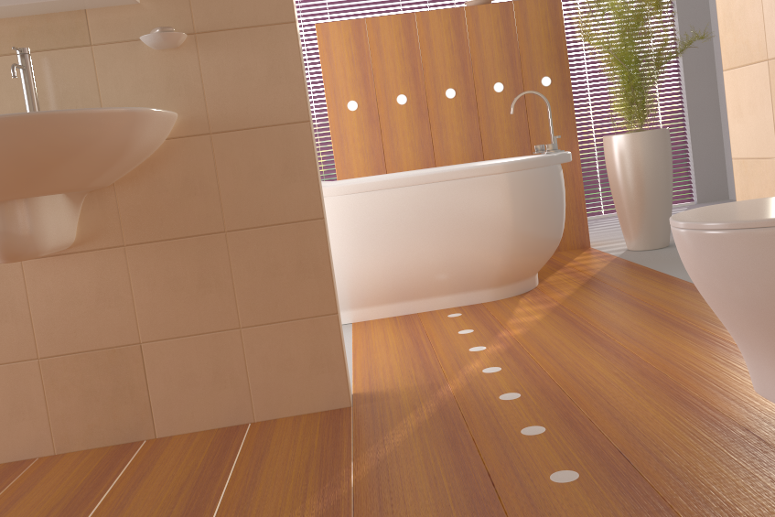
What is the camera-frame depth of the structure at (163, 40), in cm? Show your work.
Edges: (139, 37), (186, 37)
Real size across the view ≈ 12.1 cm
Size in the image = 186 - 139 = 47 px
Focal length ≈ 810 px
Distance = focal length * real size / size in the image = 810 * 12.1 / 47 = 208.5 cm
